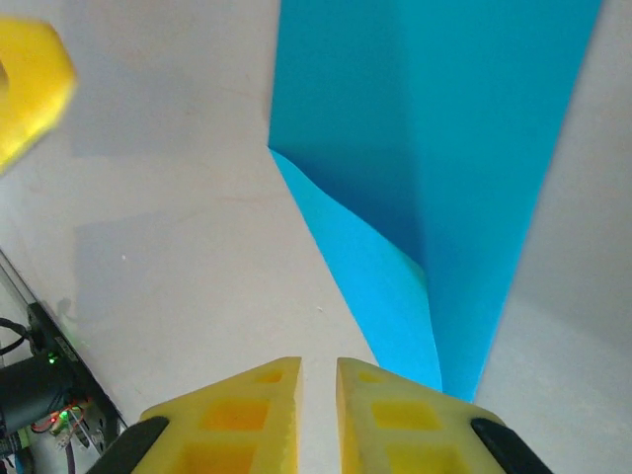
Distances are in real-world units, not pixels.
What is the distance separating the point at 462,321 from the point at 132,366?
275 millimetres

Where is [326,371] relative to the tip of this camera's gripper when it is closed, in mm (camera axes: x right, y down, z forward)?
(4, 23, 69)

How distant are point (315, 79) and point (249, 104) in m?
0.036

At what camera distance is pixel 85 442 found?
415 mm

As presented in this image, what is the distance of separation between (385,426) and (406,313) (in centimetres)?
6.1

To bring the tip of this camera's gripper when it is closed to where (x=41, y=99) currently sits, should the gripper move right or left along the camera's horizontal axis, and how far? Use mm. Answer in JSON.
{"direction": "left", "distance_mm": 75}

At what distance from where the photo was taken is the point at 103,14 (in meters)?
0.219

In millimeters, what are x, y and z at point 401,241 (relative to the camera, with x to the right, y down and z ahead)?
(28, 1, 126)

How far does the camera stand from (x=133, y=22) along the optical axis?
201 millimetres

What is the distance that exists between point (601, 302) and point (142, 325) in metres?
0.267

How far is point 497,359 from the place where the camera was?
0.115 meters

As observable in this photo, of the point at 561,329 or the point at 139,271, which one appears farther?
the point at 139,271

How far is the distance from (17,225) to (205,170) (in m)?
0.385

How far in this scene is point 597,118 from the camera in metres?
0.088

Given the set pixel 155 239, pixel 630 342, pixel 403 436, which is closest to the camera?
pixel 403 436

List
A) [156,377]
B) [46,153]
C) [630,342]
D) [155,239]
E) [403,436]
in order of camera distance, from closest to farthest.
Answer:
[403,436]
[630,342]
[155,239]
[156,377]
[46,153]

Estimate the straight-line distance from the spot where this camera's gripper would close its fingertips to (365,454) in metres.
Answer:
0.039

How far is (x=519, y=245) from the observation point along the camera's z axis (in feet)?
0.340

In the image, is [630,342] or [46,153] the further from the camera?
[46,153]

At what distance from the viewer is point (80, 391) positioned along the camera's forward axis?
385 millimetres

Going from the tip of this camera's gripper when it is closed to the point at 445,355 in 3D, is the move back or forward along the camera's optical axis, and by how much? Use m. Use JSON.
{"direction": "forward", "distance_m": 0.030}

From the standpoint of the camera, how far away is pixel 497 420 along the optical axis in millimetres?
64

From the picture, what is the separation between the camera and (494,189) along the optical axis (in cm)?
10.5

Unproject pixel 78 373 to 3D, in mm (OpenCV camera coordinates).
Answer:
(-235, 136, 383)

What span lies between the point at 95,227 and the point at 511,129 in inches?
11.39

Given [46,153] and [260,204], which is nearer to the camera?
[260,204]

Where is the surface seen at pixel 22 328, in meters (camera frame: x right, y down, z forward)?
(-0.359, 0.112, 0.472)
